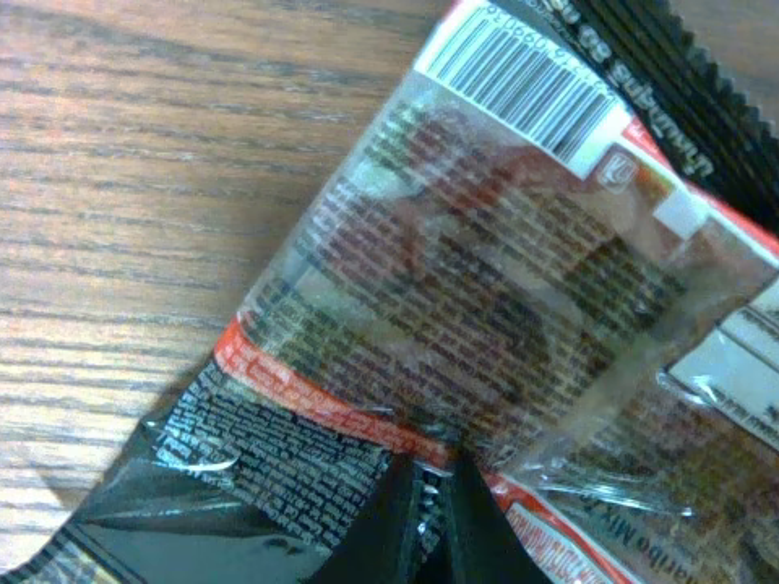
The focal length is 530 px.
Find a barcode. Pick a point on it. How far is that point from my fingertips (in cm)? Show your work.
Where the fingertips would meet: at (423, 479), depth: about 9.5 cm
Barcode: at (492, 62), depth: about 7.7 cm
Forward = object depth - fingertip depth = 7.7 - 9.5 = -1.8 cm
Right of the fingertips: about 1.0 cm
Down from the fingertips: about -6.7 cm
Total distance = sqrt(forward^2 + right^2 + down^2) = sqrt((-1.8)^2 + 1.0^2 + (-6.7)^2) = 7.0 cm
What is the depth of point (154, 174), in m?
0.101
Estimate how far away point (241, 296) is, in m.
0.103
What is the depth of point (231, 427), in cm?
9.0
